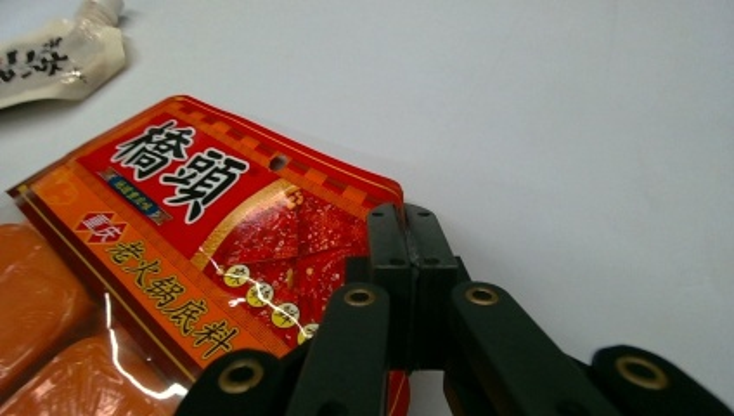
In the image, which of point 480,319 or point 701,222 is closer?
point 480,319

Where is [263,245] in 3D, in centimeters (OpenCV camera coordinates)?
(-3.6, 1.3, 13.2)

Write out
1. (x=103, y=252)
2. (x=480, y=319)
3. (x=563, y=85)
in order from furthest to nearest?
1. (x=563, y=85)
2. (x=103, y=252)
3. (x=480, y=319)

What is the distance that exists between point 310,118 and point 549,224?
114mm

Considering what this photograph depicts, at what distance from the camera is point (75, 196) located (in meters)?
0.150

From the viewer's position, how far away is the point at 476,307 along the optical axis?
0.220 feet

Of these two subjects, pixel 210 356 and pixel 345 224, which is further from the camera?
pixel 345 224

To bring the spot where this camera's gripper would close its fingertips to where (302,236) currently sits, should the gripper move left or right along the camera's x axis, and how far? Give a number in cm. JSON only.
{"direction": "left", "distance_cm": 3.2}

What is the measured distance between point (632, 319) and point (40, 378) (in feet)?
0.568

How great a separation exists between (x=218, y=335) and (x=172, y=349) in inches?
0.52

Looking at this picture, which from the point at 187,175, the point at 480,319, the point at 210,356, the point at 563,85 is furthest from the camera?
the point at 563,85

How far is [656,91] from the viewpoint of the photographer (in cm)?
17.0

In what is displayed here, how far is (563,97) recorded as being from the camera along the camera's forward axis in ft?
0.567

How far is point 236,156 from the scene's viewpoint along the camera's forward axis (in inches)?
6.40

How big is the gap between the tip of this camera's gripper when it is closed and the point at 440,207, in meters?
0.039

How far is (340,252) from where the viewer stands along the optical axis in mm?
127

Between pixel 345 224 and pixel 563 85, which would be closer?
pixel 345 224

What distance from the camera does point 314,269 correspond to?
0.125 metres

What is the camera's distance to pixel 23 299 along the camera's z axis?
0.386 feet

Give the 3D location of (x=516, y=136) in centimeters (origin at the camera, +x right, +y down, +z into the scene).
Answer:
(6.5, -3.1, 16.2)

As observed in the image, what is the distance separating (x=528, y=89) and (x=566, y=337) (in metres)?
0.116

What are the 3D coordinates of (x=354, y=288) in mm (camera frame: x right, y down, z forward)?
(-2, 16, 73)

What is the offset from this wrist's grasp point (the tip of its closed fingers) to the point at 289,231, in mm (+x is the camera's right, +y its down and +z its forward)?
(-36, 2, 23)

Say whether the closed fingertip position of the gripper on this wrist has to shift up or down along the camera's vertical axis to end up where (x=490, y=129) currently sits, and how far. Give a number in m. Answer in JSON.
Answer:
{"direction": "up", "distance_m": 0.041}

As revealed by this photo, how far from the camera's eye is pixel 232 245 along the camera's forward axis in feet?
0.437

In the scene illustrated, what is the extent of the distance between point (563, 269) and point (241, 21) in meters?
0.230
